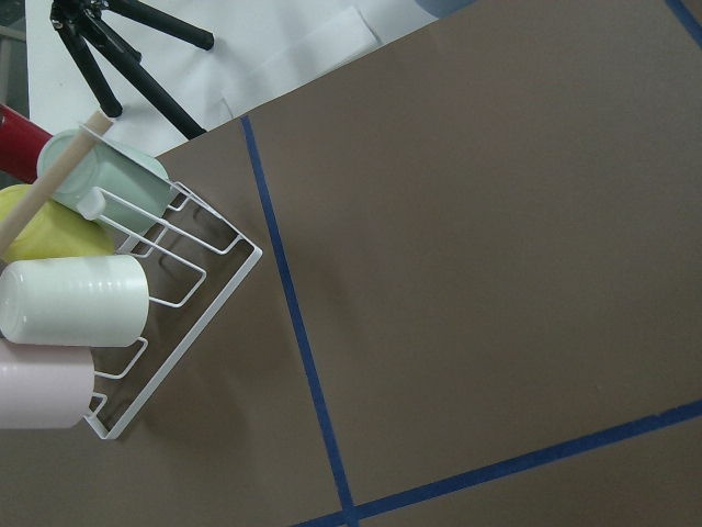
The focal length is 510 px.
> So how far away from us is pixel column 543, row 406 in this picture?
That's 37.2 cm.
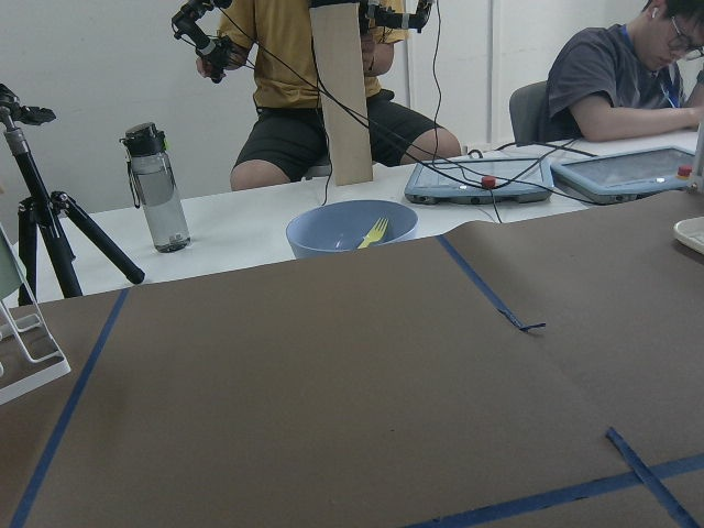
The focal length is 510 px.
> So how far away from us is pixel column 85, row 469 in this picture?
That's 37.2 cm.
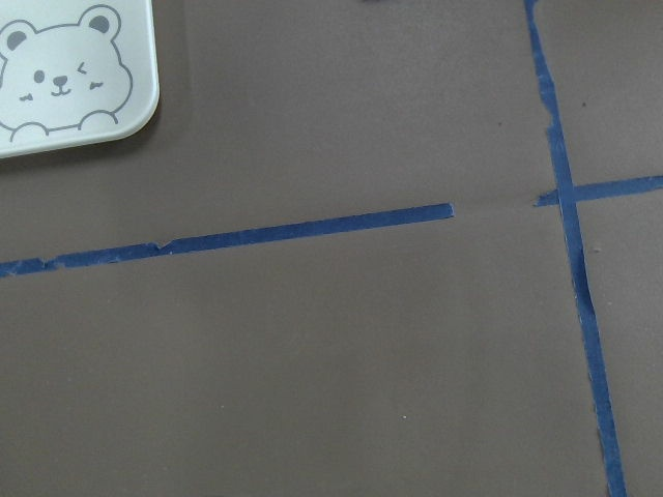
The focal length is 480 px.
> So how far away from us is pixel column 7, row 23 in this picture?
That's 34.6 cm.
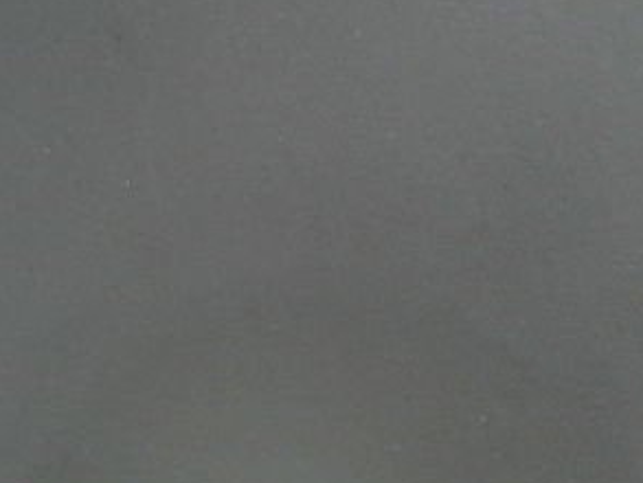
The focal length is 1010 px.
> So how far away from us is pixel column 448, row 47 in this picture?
That's 22.3 cm.
